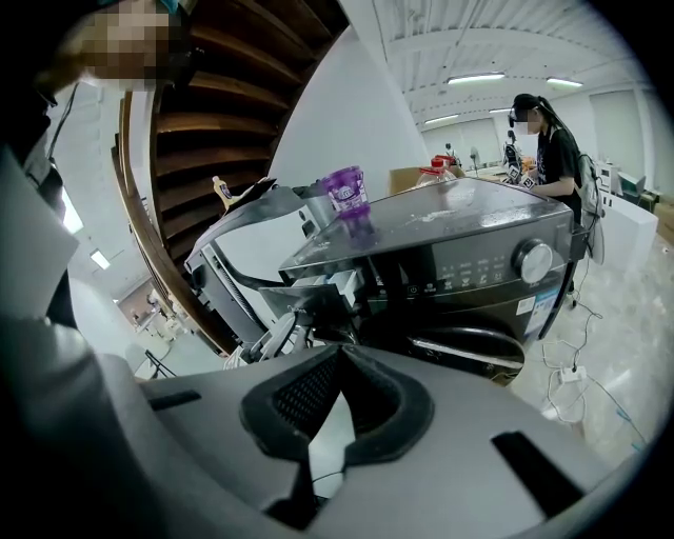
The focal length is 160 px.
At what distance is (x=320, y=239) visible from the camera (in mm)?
447

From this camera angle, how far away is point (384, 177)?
1391 mm

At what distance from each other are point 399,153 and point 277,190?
1.240 meters

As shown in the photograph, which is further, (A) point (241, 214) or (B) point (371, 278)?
(A) point (241, 214)

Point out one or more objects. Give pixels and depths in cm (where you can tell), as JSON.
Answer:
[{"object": "person", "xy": [553, 158]}, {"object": "washing machine", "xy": [474, 271], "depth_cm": 19.4}, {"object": "cup", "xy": [347, 192], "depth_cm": 56.2}]

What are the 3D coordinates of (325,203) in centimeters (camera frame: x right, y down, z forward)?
(-12.8, -50.3, 120.8)

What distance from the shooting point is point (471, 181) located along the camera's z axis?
0.414m

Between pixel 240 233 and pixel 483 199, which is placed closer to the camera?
pixel 483 199

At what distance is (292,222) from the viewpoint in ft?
2.052

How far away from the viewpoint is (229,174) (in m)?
1.254

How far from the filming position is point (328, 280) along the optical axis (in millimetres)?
294

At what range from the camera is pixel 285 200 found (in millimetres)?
652

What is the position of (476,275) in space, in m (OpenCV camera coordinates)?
(0.199, 0.012, 0.195)

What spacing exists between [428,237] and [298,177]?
68.55 inches

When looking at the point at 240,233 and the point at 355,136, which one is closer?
the point at 240,233

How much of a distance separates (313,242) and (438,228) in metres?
0.323

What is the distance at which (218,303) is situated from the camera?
705mm

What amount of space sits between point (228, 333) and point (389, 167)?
2.214 m
